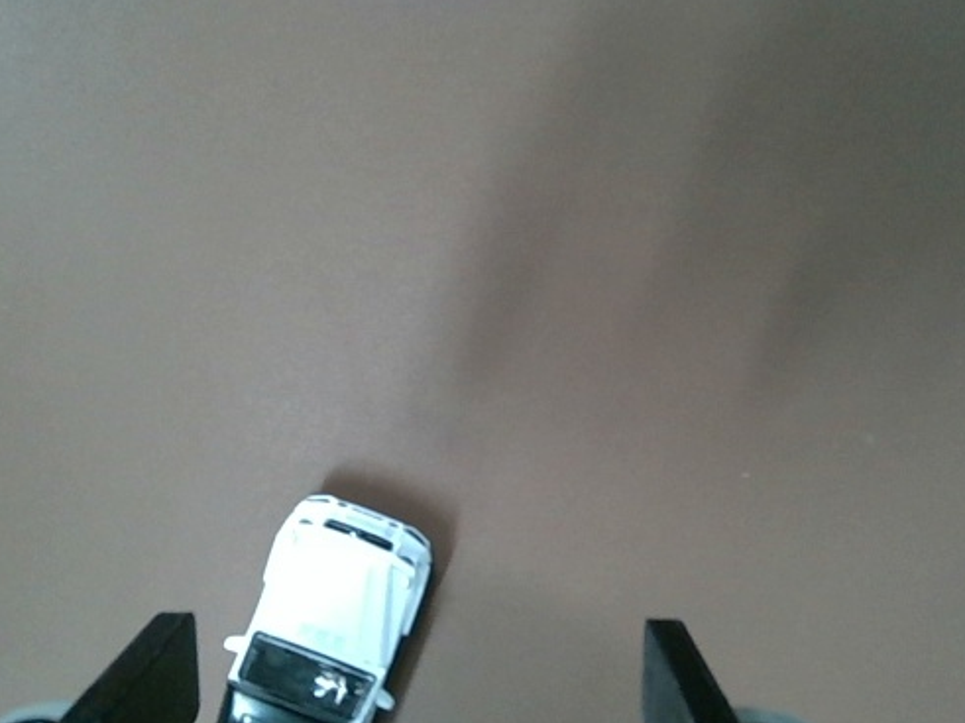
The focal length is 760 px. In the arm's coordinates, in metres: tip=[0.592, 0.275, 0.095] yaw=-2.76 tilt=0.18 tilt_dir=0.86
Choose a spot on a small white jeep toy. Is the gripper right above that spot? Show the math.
Small white jeep toy: at (346, 568)
Spot straight below the gripper: (489, 469)
Error right in the image ≈ -0.043 m
Error up in the image ≈ -0.024 m
Image right, in the arm's axes = (cos(yaw), sin(yaw)) = (cos(-2.76), sin(-2.76)) = (-0.928, -0.372)
Image up, in the arm's axes = (-sin(yaw), cos(yaw)) = (0.372, -0.928)
Move = error right × image right + error up × image up = -0.043 × (-0.928, -0.372) + (-0.024) × (0.372, -0.928) = (0.031, 0.038) m
New position = tip + move = (0.592, 0.275) + (0.031, 0.038) = (0.623, 0.313) m
Distance to move = √(0.031² + 0.038²) = 0.049 m
Lined up (within 0.02 m)? 0.049 ≥ 0.02, so no
